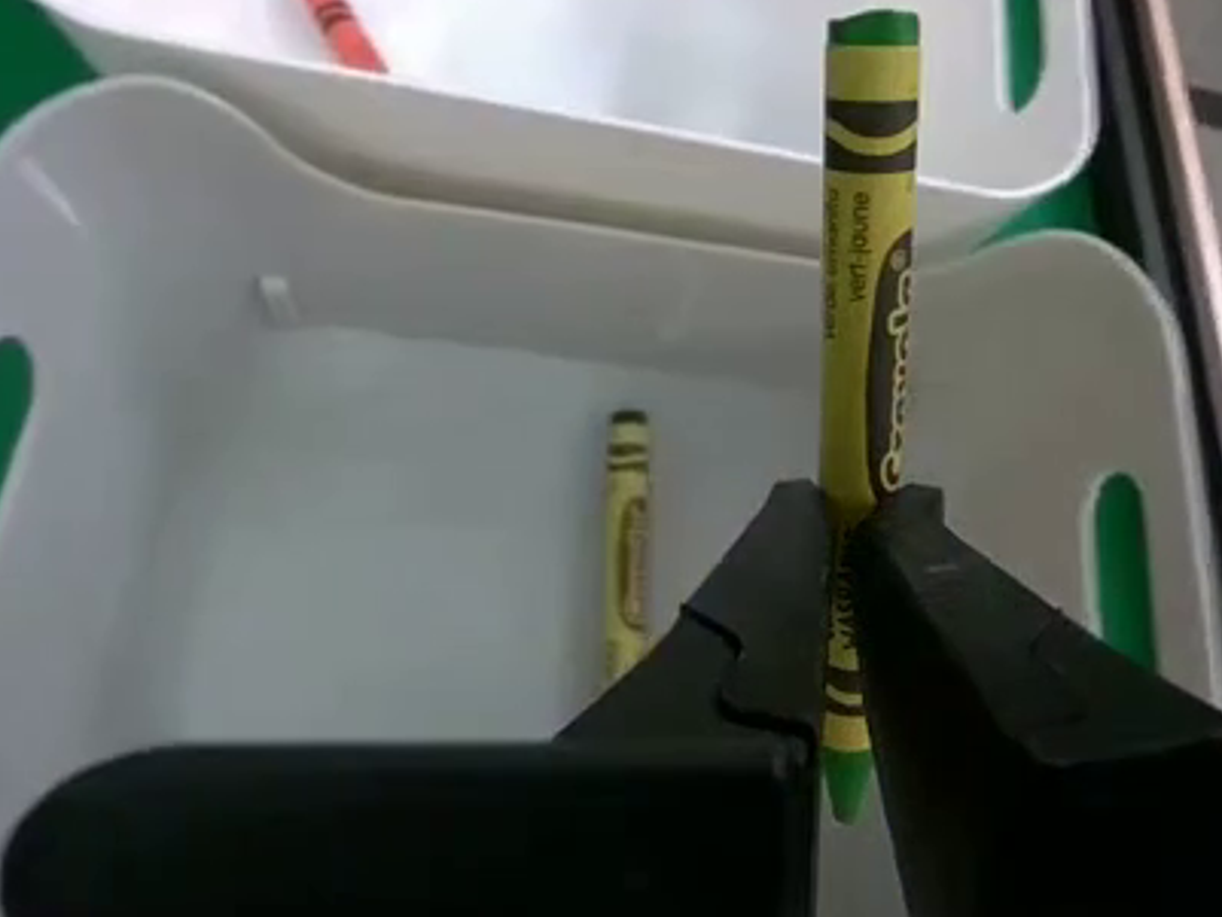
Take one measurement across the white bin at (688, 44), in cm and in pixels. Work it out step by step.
True size: about 18.8 cm
Endpoints: (77, 44), (1092, 44)
Size in the image = 1092 - 77 = 1015 px
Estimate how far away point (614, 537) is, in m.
0.216
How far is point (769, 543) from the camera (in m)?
0.090
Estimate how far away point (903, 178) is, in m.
0.090
